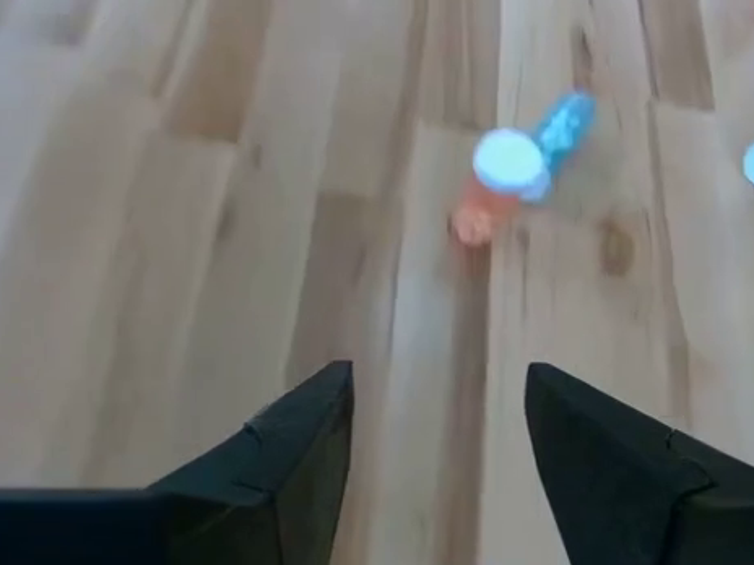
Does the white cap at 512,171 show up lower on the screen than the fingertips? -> No.
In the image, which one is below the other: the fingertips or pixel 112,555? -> Pixel 112,555.
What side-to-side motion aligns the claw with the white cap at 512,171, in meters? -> Right 0.033 m.
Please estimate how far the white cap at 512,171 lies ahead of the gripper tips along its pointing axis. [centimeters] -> 11.3 cm.
